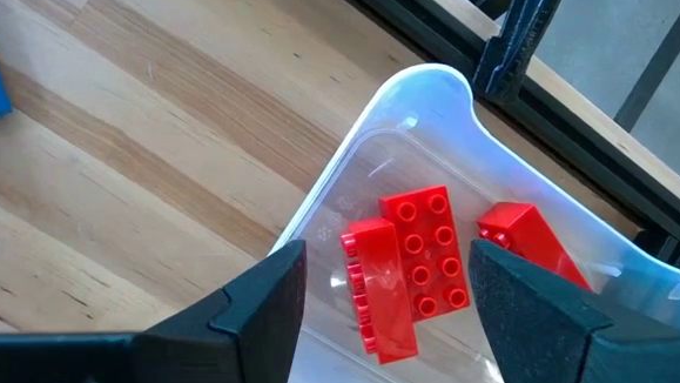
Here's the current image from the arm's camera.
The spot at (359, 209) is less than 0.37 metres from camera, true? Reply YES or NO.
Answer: YES
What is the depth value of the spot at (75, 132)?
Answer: about 19.3 centimetres
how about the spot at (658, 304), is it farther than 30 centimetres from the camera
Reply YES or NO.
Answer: NO
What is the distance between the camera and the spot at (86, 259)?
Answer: about 19.6 centimetres
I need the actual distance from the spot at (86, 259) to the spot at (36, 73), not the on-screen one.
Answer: about 9.4 centimetres
